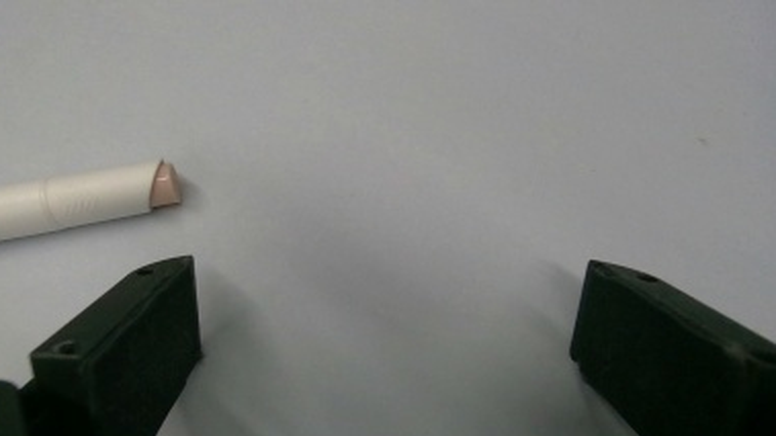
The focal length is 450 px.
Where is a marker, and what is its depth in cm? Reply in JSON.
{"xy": [33, 205], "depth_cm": 10.4}
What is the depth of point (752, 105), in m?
0.14
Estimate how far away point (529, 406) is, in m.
0.10
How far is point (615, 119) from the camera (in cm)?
13.3
